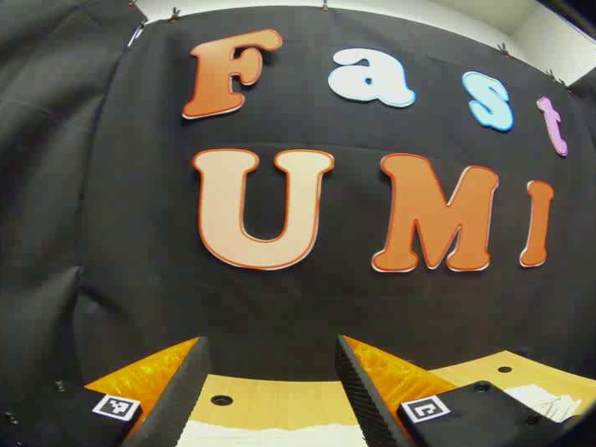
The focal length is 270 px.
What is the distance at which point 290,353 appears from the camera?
0.635 meters

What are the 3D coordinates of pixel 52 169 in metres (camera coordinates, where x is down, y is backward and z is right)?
(-0.156, -0.432, -0.599)

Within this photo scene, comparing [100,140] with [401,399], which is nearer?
[401,399]

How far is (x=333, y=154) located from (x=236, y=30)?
610 mm

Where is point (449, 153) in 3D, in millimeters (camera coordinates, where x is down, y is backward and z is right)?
(-216, -625, 421)

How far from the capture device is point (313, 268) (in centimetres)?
62.6

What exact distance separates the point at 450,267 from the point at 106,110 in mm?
1105

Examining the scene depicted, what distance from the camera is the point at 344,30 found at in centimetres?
65.3

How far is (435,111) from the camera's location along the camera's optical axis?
625 mm

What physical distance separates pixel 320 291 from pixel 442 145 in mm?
548

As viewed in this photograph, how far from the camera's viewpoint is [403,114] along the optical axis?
24.55 inches

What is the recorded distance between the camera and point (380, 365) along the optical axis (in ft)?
0.347

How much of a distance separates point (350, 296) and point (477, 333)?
17.95 inches

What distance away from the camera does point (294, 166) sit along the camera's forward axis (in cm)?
62.0

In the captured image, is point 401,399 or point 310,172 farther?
point 310,172

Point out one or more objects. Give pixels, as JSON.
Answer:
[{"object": "small square black-and-white marker", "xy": [116, 406]}, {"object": "black block", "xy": [483, 419]}]

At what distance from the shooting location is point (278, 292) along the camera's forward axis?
630 millimetres
